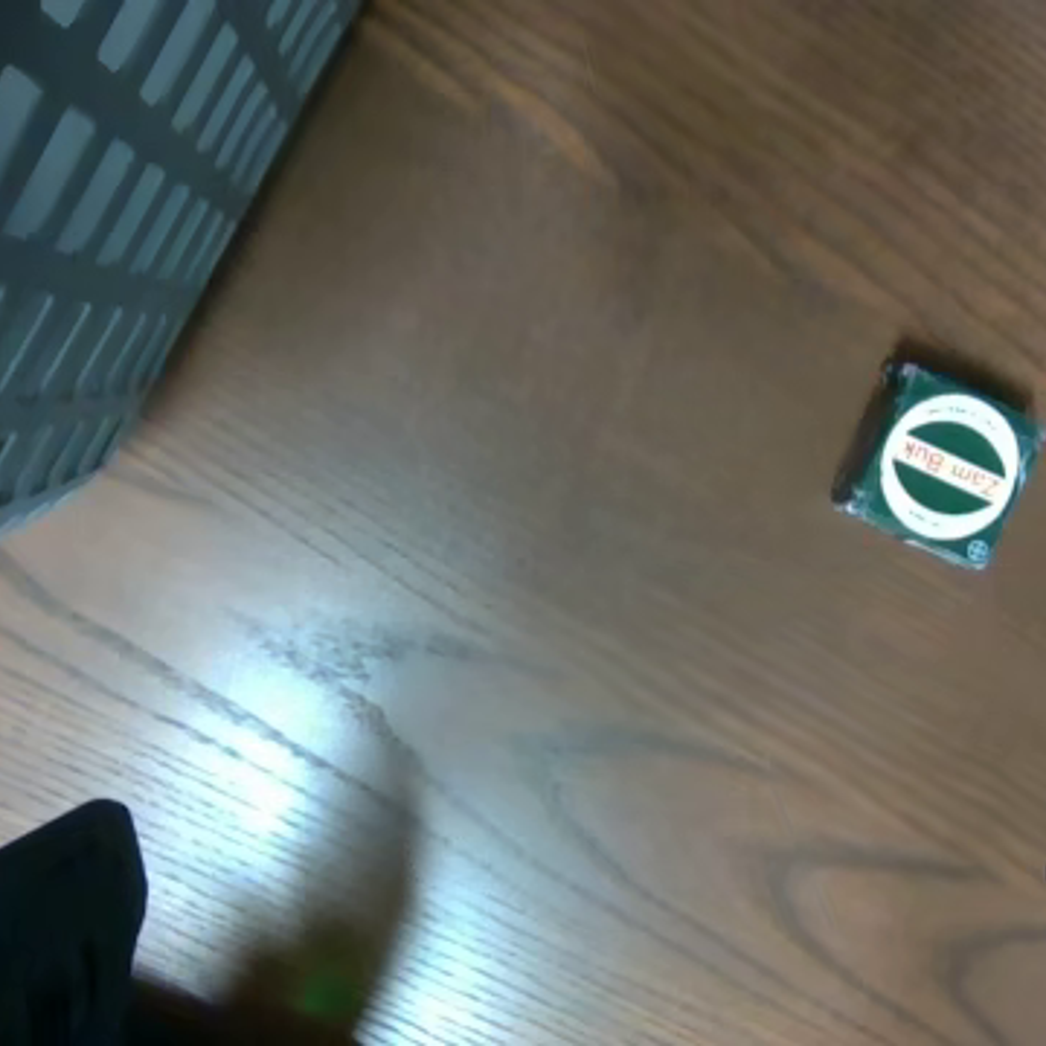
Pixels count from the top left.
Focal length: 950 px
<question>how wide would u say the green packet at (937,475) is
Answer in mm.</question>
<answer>Close to 63 mm.</answer>
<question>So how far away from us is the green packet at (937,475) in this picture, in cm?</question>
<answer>Maybe 36.2 cm.</answer>
